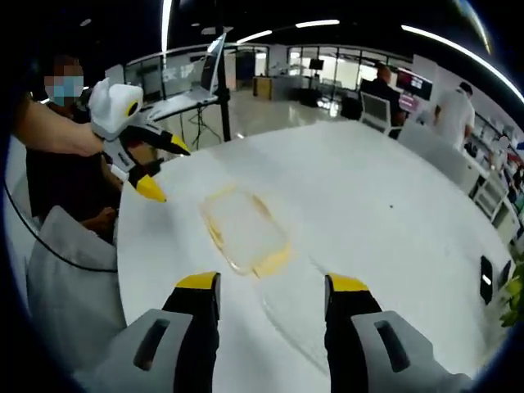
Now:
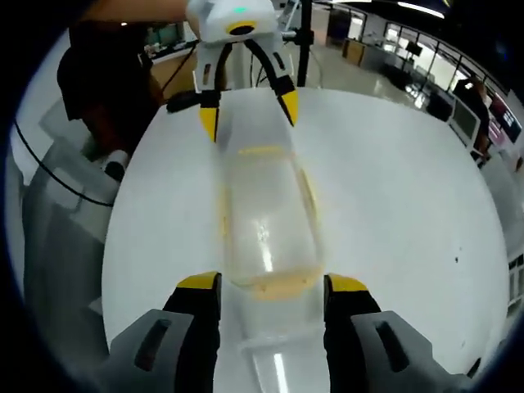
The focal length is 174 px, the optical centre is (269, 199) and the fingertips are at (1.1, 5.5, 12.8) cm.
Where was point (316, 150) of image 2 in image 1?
[257, 180]
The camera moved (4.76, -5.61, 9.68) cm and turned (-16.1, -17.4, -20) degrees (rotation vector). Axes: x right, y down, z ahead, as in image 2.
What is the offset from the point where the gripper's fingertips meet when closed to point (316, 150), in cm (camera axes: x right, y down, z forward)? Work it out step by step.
In image 1: (257, 180)
Lens distortion: too large to triangulate
Estimated depth ≈ 26.1 cm
Right of the camera ≈ 7.4 cm
Down from the camera ≈ -7.8 cm
Offset = (right, down, depth) - fingertips = (7.4, -7.8, 26.1) - (1.1, 5.5, 12.8) = (6.3, -13.3, 13.3) cm
Would closing now pinch that exact spot? no
